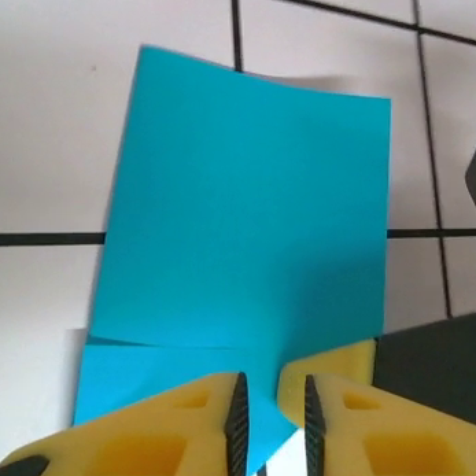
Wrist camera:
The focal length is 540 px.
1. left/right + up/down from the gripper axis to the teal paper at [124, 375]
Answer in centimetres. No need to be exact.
The sideways and vertical offset from the gripper's axis to the teal paper at [124, 375] is 5 cm to the left and 5 cm down.
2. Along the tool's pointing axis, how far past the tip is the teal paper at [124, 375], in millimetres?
Roughly 59 mm.
